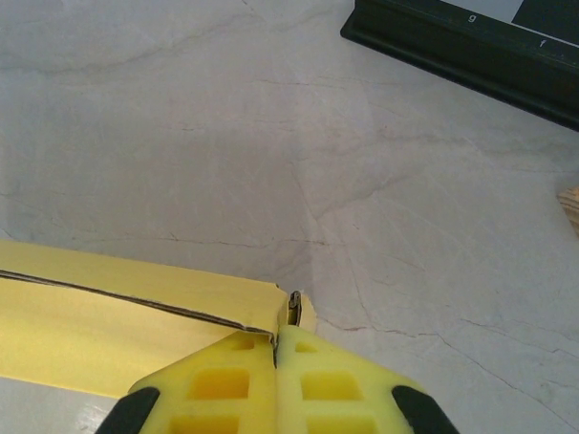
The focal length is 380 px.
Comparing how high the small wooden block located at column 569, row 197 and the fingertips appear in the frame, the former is higher.
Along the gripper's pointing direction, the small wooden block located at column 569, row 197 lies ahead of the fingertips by 12.8 cm.
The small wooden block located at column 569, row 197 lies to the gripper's right.
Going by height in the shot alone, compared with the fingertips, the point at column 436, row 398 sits lower.
